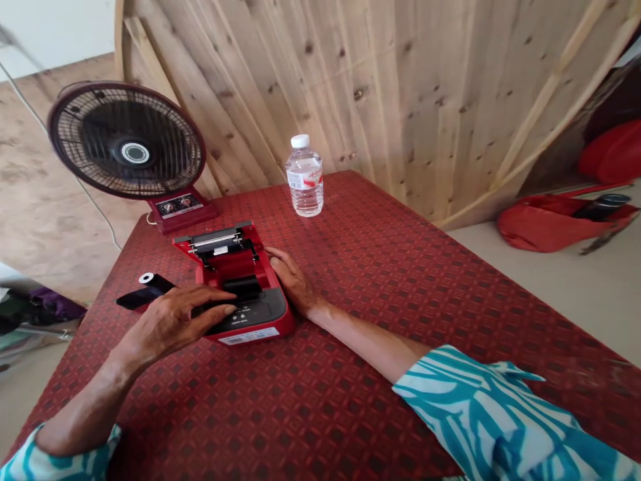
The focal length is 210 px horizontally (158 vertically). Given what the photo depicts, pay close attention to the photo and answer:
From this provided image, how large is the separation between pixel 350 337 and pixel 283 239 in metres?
0.271

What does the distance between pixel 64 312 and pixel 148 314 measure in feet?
4.829

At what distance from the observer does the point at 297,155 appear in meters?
0.406

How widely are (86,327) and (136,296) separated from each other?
13.9 centimetres

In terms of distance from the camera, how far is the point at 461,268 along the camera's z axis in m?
0.430

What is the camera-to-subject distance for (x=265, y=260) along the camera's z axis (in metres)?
0.321

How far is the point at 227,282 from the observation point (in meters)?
0.325

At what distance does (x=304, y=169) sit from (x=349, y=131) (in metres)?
0.496

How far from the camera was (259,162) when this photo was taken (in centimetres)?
72.4

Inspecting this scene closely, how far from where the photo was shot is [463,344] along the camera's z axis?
1.100ft

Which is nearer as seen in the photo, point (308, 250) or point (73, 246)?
point (308, 250)

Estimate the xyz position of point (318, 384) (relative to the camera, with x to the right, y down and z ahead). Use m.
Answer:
(-0.004, 0.232, 0.277)

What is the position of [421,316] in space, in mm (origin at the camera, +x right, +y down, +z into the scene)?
(132, 140, 360)

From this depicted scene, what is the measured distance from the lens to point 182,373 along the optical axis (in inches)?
10.24

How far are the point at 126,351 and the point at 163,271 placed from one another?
0.964 feet

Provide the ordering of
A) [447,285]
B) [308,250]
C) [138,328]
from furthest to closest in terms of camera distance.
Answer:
[308,250] → [447,285] → [138,328]

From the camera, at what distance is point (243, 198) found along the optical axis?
0.622m

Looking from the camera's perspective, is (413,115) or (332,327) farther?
(413,115)

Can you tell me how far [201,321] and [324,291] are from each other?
0.707 feet

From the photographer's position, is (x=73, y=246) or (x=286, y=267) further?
(x=73, y=246)

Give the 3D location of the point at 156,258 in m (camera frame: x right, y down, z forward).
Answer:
(-0.387, 0.060, 0.430)

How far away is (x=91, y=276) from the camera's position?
0.811 metres

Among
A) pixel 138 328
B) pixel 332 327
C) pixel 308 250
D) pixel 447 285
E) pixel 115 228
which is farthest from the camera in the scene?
pixel 115 228
